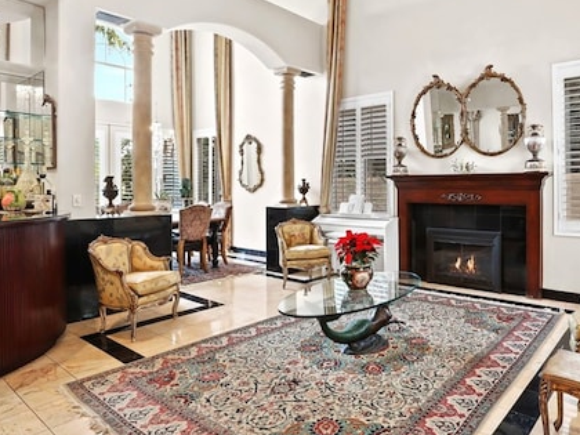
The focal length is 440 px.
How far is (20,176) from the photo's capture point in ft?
13.7

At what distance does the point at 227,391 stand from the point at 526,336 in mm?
2489

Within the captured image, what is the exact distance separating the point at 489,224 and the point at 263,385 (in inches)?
138

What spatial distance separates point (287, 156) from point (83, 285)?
3.42 metres

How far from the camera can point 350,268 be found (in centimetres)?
363

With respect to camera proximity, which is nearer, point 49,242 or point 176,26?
point 49,242

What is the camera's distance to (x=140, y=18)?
4.95 metres

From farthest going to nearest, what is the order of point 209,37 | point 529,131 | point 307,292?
1. point 209,37
2. point 529,131
3. point 307,292

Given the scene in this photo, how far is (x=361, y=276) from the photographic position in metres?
3.62

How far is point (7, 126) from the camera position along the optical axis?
14.6ft

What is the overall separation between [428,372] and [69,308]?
3.49 meters

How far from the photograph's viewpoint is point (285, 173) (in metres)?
6.99

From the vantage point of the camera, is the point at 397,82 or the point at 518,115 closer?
the point at 518,115

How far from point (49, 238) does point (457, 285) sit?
4.45 meters

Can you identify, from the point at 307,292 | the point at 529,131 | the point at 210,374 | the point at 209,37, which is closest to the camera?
the point at 210,374

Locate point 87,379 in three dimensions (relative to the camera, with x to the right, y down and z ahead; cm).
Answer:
(-135, 109, 328)

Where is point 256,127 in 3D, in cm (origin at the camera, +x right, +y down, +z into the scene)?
(-59, -166, 816)

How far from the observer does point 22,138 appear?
442 centimetres

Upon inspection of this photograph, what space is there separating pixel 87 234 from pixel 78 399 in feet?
6.80

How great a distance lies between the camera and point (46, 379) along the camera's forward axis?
333cm

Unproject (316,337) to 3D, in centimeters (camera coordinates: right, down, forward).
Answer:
(24, 101, 379)

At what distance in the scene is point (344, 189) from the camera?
22.2ft

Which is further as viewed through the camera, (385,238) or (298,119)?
(298,119)
